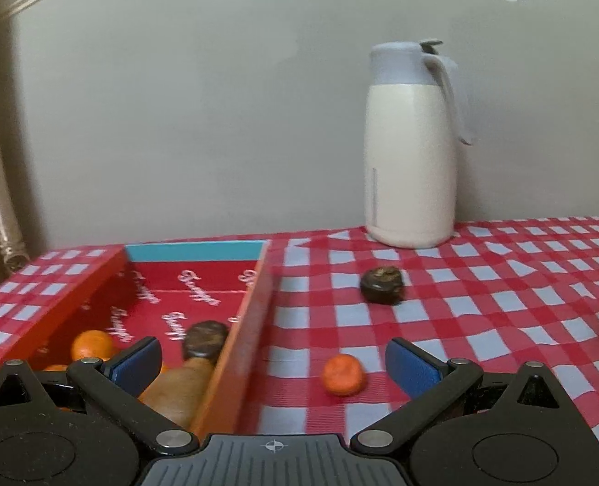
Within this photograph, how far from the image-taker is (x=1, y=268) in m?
0.497

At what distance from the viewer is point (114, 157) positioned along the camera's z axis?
527mm

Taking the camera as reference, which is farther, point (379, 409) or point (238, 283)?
point (238, 283)

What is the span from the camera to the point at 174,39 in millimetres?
458

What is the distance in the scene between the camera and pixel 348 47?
1.532 ft

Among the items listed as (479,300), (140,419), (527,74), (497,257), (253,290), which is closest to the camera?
(140,419)

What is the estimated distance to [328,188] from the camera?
1.796 feet

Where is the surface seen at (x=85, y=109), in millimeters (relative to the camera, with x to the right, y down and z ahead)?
(-378, -246, 493)

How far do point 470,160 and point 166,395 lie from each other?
1.837ft

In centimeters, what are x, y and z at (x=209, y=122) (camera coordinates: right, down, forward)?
(-14.2, -19.4, 51.1)

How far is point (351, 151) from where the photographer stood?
1.725ft

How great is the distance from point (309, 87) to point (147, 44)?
0.280 metres

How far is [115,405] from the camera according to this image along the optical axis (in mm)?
66

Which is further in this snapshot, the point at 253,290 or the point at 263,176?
the point at 263,176

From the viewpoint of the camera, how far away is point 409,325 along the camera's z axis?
288 millimetres

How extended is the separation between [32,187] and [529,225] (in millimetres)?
941

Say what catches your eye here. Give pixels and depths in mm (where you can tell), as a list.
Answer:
- dark round fruit (205, 337): 245 mm
- red cardboard box (250, 321)
- white thermos jug (411, 147): 387 mm
- loose tangerine (343, 374): 214 mm
- brown kiwi (179, 392): 163 mm

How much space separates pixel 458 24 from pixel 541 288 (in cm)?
43.0
